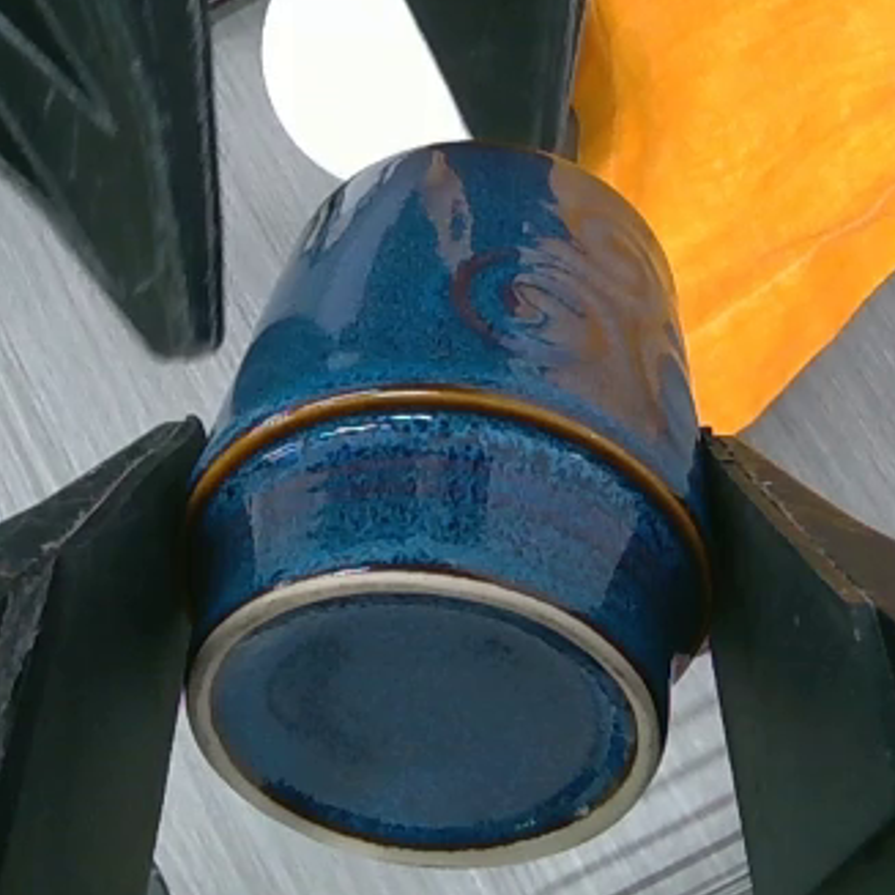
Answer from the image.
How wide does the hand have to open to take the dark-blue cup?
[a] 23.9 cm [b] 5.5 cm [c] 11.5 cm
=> b
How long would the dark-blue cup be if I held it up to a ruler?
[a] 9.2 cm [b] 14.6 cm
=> a
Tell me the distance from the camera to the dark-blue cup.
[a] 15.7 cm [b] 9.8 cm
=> b
